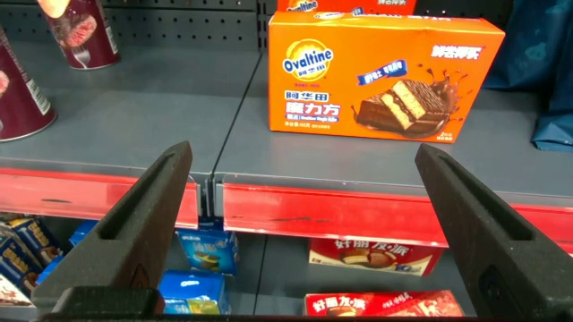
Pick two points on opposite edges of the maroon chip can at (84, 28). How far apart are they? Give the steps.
Actual size: about 6.7 cm
Opposite edges: (56, 40), (106, 19)
Apparent size = sqrt((106 - 56)^2 + (40 - 19)^2) = 54 px
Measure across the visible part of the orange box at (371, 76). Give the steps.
Actual size: about 17.4 cm
Opposite edges: (269, 72), (482, 81)
Apparent size = sqrt((482 - 269)^2 + (81 - 72)^2) = 213 px
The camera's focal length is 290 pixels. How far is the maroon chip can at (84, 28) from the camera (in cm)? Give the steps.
Distance = focal length * actual size / apparent size = 290 * 6.7 / 54 = 36.0 cm
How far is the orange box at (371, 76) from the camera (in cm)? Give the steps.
Distance = focal length * actual size / apparent size = 290 * 17.4 / 213 = 23.7 cm
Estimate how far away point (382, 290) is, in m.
0.591
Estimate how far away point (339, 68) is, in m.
0.243
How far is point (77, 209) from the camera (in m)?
0.260
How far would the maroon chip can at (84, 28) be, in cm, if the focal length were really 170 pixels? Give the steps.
Distance = focal length * actual size / apparent size = 170 * 6.7 / 54 = 21.1 cm
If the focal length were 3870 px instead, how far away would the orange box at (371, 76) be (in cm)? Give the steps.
Distance = focal length * actual size / apparent size = 3870 * 17.4 / 213 = 316.1 cm
